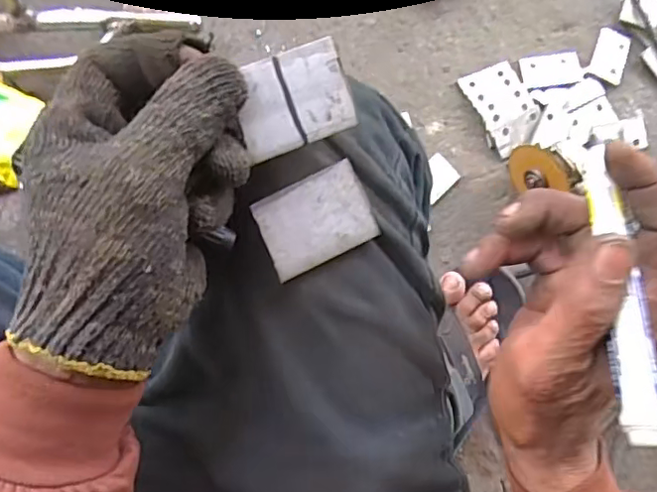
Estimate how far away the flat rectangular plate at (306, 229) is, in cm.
26.5
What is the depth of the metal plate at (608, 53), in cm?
69.7
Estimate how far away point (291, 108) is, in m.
0.241
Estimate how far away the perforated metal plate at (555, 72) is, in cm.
68.3
